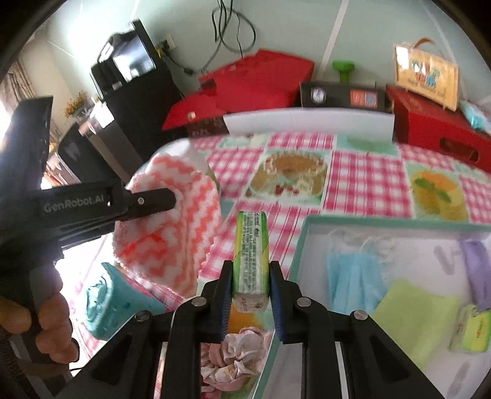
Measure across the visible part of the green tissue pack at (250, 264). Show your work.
True span ≈ 2.0 cm
Endpoints: (233, 264), (268, 265)
Apparent span = √((268 - 233)² + (265 - 264)²) = 35 px
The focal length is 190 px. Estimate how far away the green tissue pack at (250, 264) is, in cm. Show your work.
Depth = focal length × true span / apparent span = 190 × 2.0 / 35 = 10.9 cm
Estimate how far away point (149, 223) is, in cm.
12.6
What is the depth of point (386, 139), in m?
0.280
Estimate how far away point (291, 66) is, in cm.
38.1
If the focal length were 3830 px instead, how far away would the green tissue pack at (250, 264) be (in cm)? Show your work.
Depth = focal length × true span / apparent span = 3830 × 2.0 / 35 = 218.9 cm
